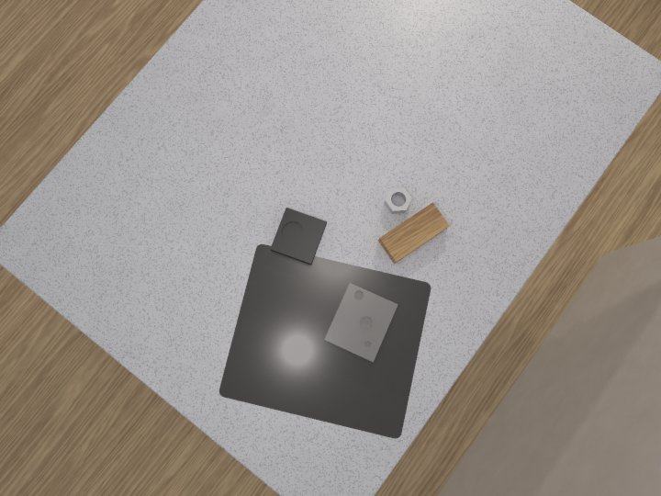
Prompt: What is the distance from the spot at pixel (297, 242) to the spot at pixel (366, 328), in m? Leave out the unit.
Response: 0.18

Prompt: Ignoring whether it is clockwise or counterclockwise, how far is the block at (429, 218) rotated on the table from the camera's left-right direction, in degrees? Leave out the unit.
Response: 34

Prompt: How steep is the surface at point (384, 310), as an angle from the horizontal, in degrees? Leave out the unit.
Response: 0

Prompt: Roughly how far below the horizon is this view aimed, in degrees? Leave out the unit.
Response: 80

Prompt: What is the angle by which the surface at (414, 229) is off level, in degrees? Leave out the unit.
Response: 0

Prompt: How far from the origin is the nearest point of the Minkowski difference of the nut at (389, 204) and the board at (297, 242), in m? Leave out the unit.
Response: 0.10

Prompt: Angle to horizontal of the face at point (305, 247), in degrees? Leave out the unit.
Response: 0

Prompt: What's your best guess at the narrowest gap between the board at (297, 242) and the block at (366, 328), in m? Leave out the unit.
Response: 0.07

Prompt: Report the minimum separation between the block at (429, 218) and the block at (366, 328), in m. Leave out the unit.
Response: 0.06

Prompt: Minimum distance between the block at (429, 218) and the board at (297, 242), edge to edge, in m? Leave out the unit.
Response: 0.09

